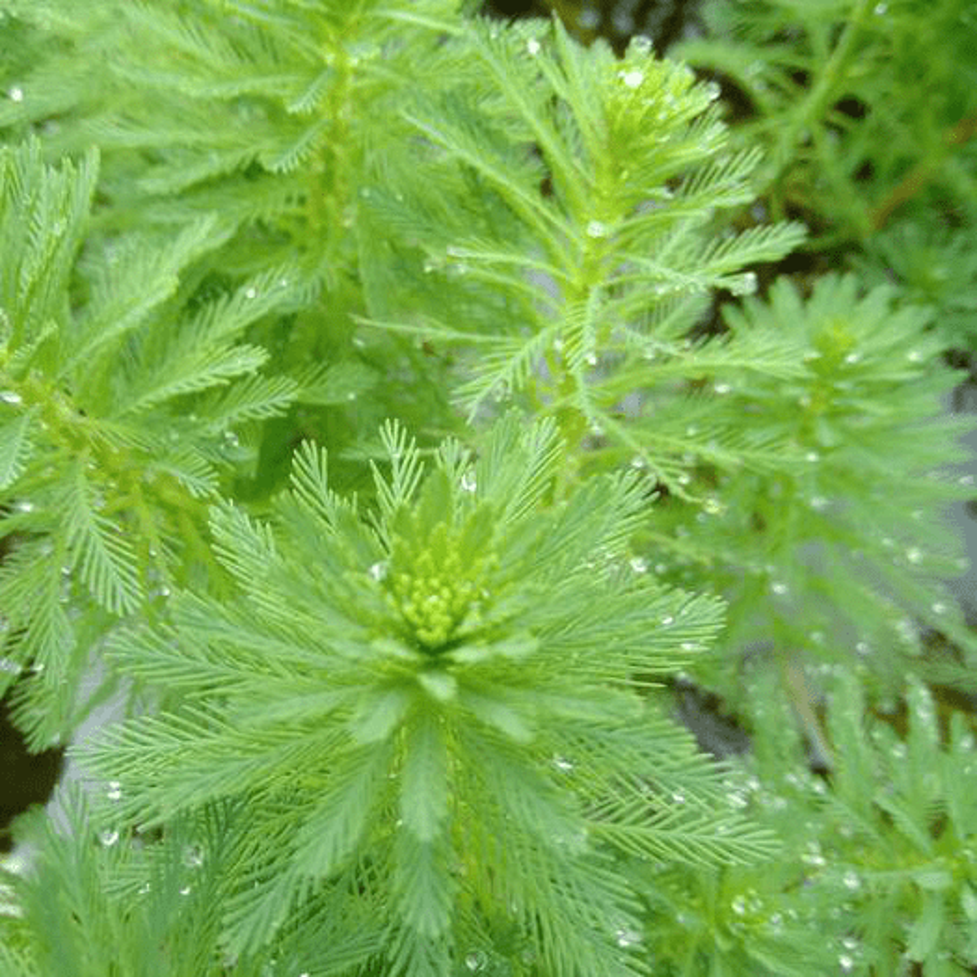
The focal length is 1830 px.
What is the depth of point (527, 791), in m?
0.20
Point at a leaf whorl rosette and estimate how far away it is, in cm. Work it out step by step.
Pixel: (430, 709)
Opposite edges: (118, 654), (715, 771)
Apparent size = √((715 − 118)² + (771 − 654)²) = 608 px
Actual size ≈ 7.0 cm
Depth = focal length × actual size ÷ apparent size = 1830 × 7.0 ÷ 608 = 21.1 cm
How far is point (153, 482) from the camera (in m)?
0.26
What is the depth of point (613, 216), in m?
0.25
